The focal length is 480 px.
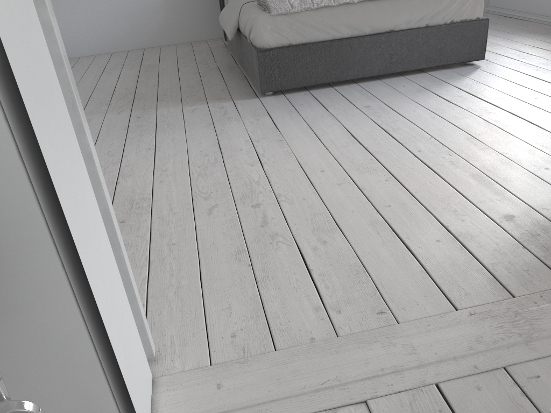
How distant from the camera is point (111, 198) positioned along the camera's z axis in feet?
7.01

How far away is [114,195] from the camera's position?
2.18 metres

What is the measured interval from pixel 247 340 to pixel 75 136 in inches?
28.0

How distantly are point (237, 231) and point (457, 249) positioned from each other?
777mm

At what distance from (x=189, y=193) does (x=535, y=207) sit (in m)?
1.38

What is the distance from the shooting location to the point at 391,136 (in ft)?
8.10

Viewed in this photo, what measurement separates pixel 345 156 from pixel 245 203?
0.60 m

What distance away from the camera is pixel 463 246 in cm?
159

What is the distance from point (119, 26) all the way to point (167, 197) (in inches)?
150

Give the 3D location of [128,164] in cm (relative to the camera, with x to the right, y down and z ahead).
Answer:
(-75, -21, 245)

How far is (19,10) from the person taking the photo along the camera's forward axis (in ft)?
2.32

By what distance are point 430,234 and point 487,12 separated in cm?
459

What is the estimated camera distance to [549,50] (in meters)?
3.63

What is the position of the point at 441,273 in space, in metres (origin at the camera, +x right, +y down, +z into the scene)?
(0.51, 0.21, 1.47)

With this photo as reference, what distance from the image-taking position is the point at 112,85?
13.0 feet

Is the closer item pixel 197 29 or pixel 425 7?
pixel 425 7

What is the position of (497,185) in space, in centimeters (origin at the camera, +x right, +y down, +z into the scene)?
(89, -8, 191)

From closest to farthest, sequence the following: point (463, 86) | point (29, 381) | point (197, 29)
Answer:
point (29, 381) < point (463, 86) < point (197, 29)

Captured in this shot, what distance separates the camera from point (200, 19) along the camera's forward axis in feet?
17.4

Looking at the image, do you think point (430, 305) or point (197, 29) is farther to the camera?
point (197, 29)

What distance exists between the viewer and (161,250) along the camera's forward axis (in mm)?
1726

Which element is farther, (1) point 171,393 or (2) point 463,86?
(2) point 463,86

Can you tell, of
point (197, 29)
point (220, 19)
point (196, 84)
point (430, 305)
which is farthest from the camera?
point (197, 29)
